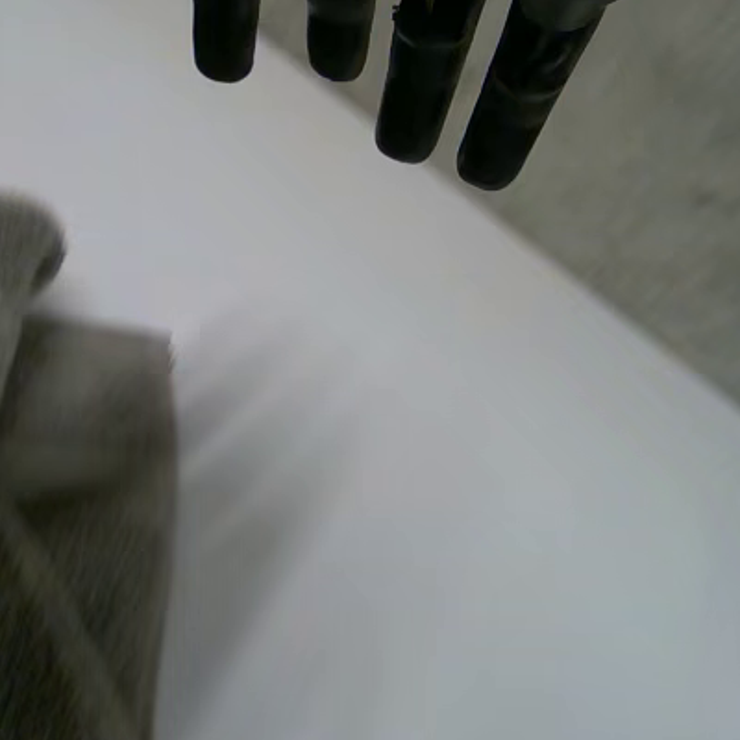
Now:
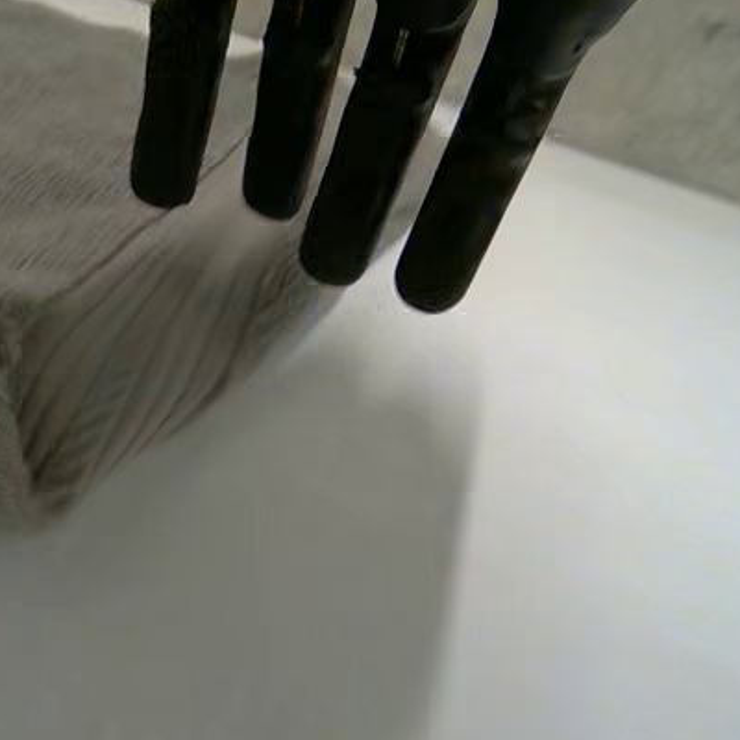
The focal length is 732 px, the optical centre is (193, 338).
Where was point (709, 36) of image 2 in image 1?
[701, 202]
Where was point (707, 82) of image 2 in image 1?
[687, 243]
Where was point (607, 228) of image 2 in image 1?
[518, 363]
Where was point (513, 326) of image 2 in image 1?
[357, 448]
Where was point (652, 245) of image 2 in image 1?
[550, 390]
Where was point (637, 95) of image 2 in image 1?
[622, 232]
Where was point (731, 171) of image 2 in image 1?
[683, 327]
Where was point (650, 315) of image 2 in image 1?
[494, 463]
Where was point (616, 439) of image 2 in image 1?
[385, 570]
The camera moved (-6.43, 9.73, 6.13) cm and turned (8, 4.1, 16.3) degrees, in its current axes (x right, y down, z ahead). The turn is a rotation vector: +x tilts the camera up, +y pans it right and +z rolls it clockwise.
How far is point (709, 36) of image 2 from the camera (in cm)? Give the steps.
In image 1: (701, 202)
Lens distortion: too large to triangulate
Depth ~ 51.9 cm
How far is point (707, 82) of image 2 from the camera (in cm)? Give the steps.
In image 1: (687, 243)
Lens distortion: too large to triangulate
Depth ~ 53.1 cm
